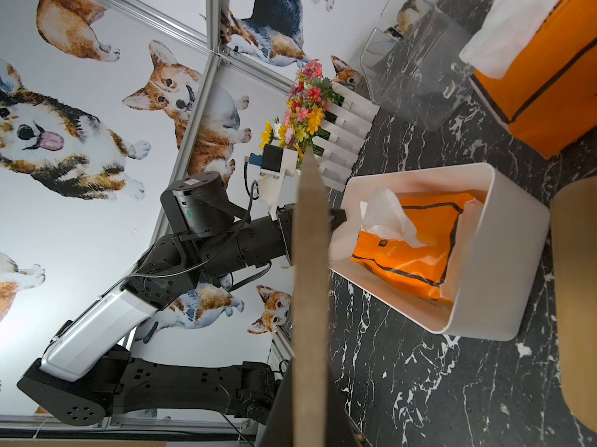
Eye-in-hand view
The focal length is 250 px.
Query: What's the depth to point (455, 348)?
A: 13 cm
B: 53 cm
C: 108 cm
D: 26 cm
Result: D: 26 cm
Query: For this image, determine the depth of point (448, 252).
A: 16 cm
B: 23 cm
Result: B: 23 cm
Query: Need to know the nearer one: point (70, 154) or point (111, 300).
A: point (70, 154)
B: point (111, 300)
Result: B: point (111, 300)
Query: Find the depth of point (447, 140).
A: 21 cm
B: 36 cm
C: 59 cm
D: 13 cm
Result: B: 36 cm
